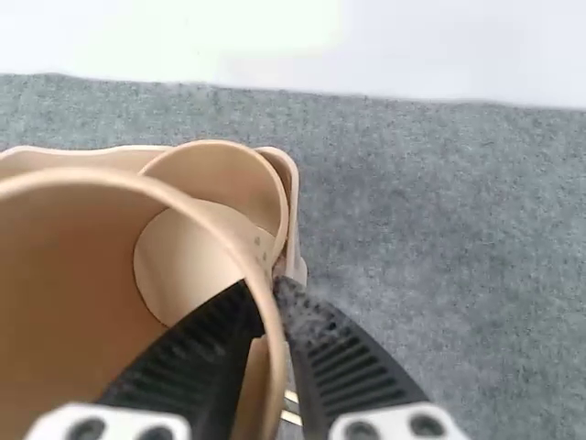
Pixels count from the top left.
How far back from the lens is the point at (555, 411)? Give it in cm. Answer: 28.3
The point at (502, 240) and the point at (189, 412): which one is nearer to the camera? Answer: point at (189, 412)
Depth estimate for the point at (500, 343), please. Give it in cm. Answer: 30.2
Can you estimate how far the point at (525, 208) is from the point at (500, 343)? Give it in cm. Answer: 11.3
Distance of the point at (428, 233) from the lens? Give it in cm. Answer: 33.6
What is the true 3D distance from the point at (428, 233) to the point at (502, 240)? Give it in cm. Answer: 5.8
At what distance from the camera does the point at (287, 77) appear? Give it in cm. Answer: 37.9
